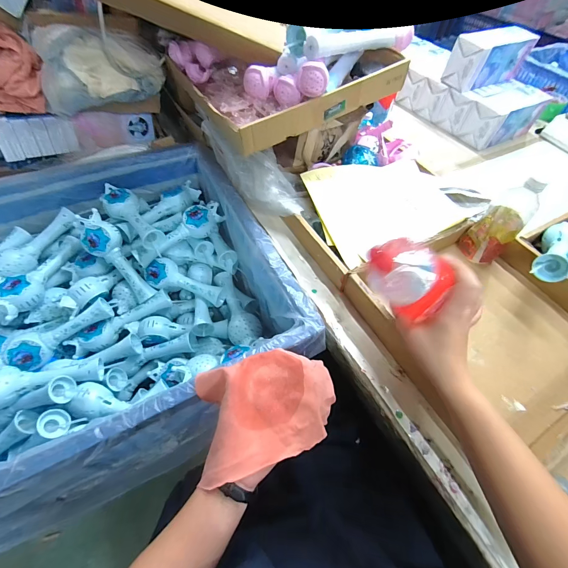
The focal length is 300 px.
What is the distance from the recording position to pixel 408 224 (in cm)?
59.3

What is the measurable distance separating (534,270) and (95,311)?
2.803 ft

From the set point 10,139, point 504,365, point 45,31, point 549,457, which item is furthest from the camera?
point 10,139

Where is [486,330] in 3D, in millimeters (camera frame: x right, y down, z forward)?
(351, 81, 517)

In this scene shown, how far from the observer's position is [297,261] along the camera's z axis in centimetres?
58.7

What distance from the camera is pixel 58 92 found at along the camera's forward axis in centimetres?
59.1

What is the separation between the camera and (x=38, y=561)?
788 millimetres

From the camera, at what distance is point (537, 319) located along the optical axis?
1.785 feet

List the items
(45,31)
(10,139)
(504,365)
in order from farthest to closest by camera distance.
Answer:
(10,139), (45,31), (504,365)

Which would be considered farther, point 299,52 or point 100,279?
point 100,279

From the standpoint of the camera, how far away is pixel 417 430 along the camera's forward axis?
1.389 ft

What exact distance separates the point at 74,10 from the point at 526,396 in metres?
1.078

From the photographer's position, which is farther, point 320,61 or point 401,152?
point 401,152

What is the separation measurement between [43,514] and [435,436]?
655 millimetres

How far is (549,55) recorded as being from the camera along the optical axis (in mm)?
1186

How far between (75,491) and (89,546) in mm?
525

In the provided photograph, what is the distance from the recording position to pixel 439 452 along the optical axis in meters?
0.409

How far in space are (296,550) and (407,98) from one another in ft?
3.934

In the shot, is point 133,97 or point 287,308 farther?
point 133,97

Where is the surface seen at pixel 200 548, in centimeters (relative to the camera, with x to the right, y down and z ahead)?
(-8.5, 27.1, 30.5)

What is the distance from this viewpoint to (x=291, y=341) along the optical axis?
470 mm

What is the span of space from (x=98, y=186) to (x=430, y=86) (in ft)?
3.298

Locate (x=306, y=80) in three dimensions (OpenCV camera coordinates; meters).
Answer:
(0.038, -0.346, 0.508)
